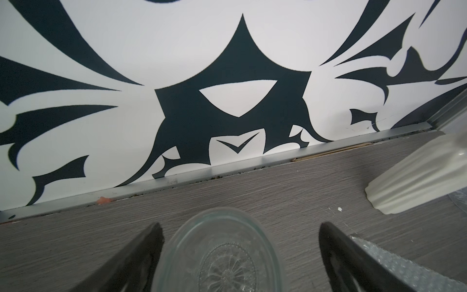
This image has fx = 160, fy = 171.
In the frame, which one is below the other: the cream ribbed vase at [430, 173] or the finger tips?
the finger tips

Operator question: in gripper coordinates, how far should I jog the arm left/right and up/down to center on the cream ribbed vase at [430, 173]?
right by 26.1cm, down by 5.0cm

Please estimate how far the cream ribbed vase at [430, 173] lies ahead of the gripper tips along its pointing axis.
11.5cm

